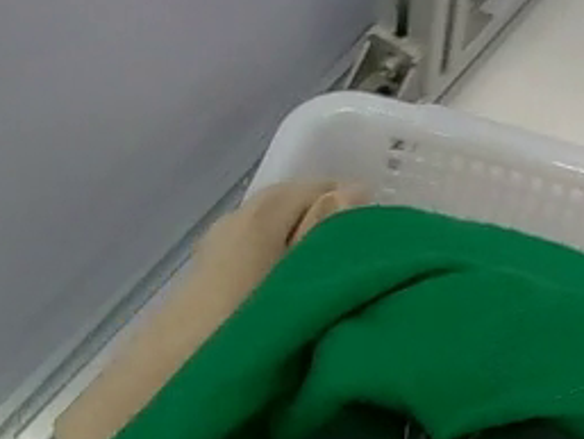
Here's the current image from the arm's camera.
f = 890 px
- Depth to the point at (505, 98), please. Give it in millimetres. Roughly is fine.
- 576 mm
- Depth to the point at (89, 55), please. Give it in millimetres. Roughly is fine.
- 395 mm
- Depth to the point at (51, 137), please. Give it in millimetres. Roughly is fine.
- 408 mm
